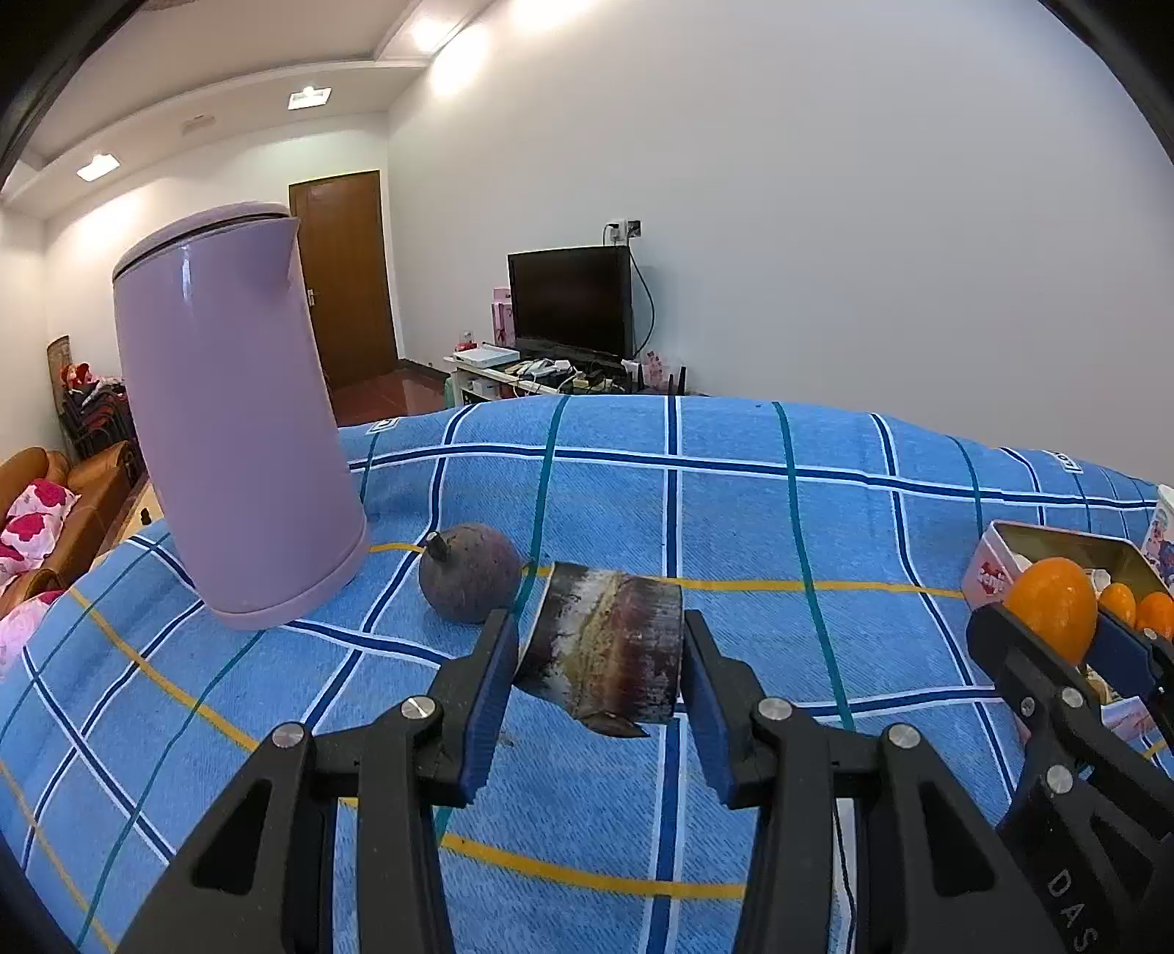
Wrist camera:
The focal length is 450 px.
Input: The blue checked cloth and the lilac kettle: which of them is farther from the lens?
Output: the blue checked cloth
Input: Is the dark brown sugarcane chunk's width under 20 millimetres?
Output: no
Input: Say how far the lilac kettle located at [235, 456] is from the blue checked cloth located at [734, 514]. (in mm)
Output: 278 millimetres
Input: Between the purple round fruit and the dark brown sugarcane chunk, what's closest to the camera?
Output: the dark brown sugarcane chunk
